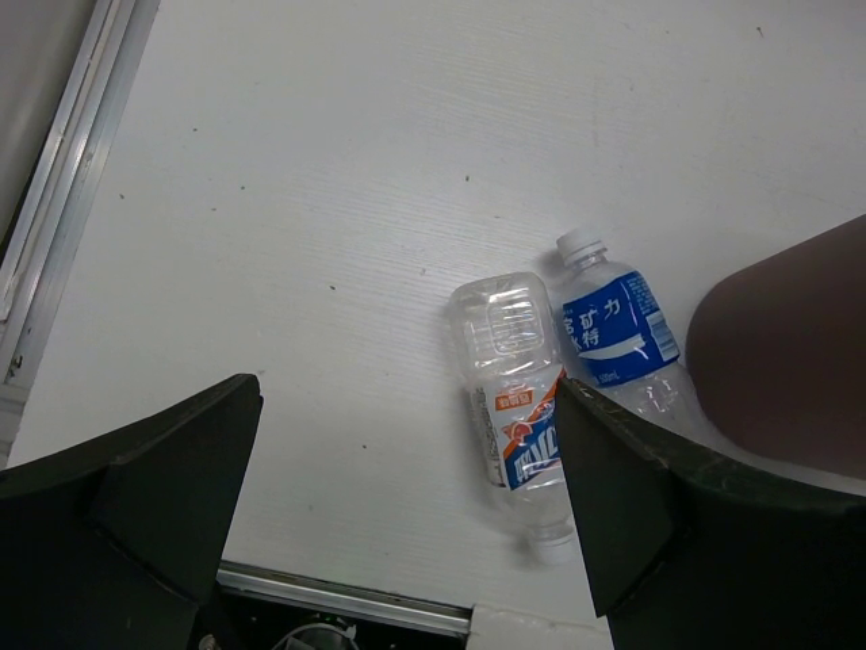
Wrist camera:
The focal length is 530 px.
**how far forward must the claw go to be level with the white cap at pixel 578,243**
0.210 meters

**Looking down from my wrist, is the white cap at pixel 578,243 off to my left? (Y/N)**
N

